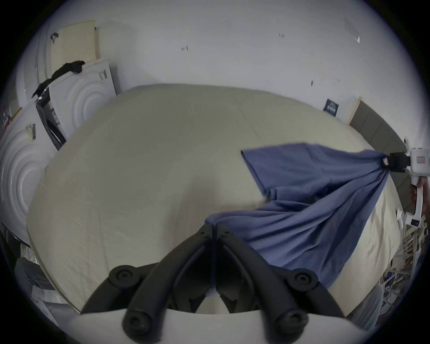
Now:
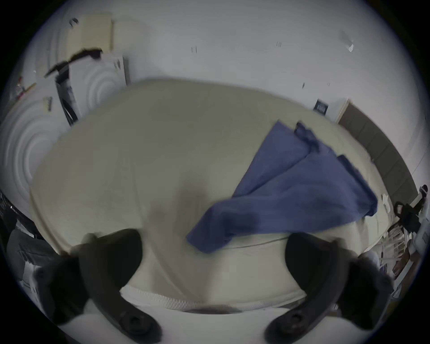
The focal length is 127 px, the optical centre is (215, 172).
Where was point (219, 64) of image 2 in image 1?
[214, 64]
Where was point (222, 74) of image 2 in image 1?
[219, 75]
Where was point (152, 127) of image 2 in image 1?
[120, 173]
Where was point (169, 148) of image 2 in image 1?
[136, 213]
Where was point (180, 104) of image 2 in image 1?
[158, 128]
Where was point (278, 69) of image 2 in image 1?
[283, 67]
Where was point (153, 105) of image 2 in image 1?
[127, 131]
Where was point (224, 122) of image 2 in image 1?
[213, 155]
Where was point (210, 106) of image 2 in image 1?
[197, 127]
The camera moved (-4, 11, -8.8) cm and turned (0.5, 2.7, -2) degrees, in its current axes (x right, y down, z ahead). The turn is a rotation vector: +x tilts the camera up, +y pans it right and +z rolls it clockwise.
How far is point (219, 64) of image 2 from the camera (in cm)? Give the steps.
Same point in image 1: (214, 64)
Lens distortion: too large to triangulate
Depth by eye: about 75.8 cm
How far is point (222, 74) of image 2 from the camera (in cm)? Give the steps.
Same point in image 1: (219, 75)
Lens distortion: too large to triangulate
Depth by eye: about 82.3 cm
